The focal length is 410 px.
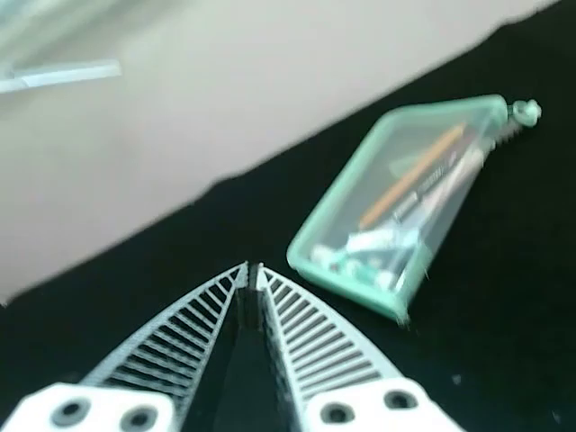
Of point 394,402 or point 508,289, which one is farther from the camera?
point 508,289

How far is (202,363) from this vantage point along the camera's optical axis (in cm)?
9.2

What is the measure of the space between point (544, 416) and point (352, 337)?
0.638ft

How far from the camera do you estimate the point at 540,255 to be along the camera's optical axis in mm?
281

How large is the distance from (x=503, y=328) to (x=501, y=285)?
0.031 meters

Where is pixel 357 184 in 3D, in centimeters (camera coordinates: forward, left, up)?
(37.8, -7.3, 2.4)

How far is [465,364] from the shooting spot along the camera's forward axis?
25.2cm

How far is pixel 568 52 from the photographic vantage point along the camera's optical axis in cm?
40.5

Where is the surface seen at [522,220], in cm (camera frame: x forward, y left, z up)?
(30.3, -17.9, -0.8)

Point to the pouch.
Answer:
(405, 198)

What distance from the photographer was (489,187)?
332 millimetres

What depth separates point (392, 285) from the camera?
11.53 inches

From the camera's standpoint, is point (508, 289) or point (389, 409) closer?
point (389, 409)

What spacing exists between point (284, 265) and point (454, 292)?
0.481ft

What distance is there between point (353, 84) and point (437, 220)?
11.93 inches

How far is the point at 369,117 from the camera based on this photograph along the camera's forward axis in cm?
45.8

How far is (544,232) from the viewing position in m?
0.290

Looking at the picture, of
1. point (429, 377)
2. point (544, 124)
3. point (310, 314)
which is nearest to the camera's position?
point (310, 314)
